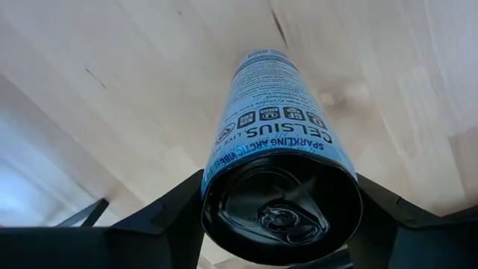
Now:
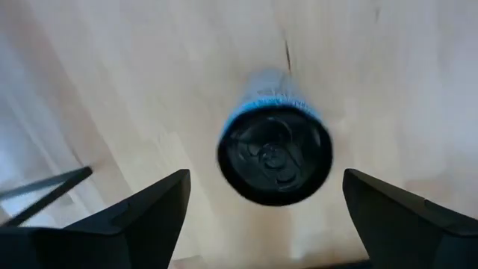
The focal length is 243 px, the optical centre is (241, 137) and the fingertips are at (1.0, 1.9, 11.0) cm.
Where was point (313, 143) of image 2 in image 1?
[328, 182]
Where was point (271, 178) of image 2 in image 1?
[282, 239]
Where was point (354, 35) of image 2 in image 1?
out of view
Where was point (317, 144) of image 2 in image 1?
[335, 181]
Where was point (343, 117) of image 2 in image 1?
[363, 80]
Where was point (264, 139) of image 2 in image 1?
[257, 197]
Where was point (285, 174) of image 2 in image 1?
[300, 228]
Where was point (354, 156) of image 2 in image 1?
[385, 123]
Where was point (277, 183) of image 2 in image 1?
[291, 241]
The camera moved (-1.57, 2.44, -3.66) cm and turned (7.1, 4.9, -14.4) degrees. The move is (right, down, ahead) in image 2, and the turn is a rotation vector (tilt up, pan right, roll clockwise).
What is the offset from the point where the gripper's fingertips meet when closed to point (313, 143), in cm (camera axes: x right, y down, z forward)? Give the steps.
In image 1: (328, 182)
Lens distortion: small
Corrected for the turn = (328, 182) rotated by (-7.1, -4.9, 14.4) degrees = (290, 230)
Shift in y = 230 - 143 = 87 px
Pixels from centre = 230 - 137 = 93 px
Depth = (focal length * move down - pixels from centre * move ahead) / shift = (243 * 2.44 - 93 * (-3.66)) / 87 = (592.92 - (-340.38)) / 87 = 933.3 / 87 = 10.7 cm
Right of the camera = (x - centre x) * depth / focal length = (313 - 241) * 10.7 / 243 = 3.2 cm
Down from the camera = (y - centre y) * depth / focal length = (143 - 137) * 10.7 / 243 = 0.3 cm
From the fingertips = (right, down, depth) - fingertips = (3.2, 0.3, 10.7) - (1.0, 1.9, 11.0) = (2.2, -1.6, -0.3) cm
Between the fingers? maybe
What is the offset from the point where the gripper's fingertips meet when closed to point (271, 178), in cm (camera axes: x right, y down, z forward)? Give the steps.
In image 1: (282, 239)
Lens distortion: small
Corrected for the turn = (282, 239) rotated by (-7.1, -4.9, 14.4) degrees = (231, 280)
Shift in y = 280 - 178 = 102 px
Pixels from centre = 280 - 137 = 143 px
Depth = (focal length * move down - pixels from centre * move ahead) / shift = (243 * 2.44 - 143 * (-3.66)) / 102 = (592.92 - (-523.38)) / 102 = 1116.3 / 102 = 10.9 cm
Right of the camera = (x - centre x) * depth / focal length = (271 - 241) * 10.9 / 243 = 1.3 cm
Down from the camera = (y - centre y) * depth / focal length = (178 - 137) * 10.9 / 243 = 1.8 cm
From the fingertips = (right, down, depth) - fingertips = (1.3, 1.8, 10.9) - (1.0, 1.9, 11.0) = (0.3, -0.1, -0.1) cm
Between the fingers? yes
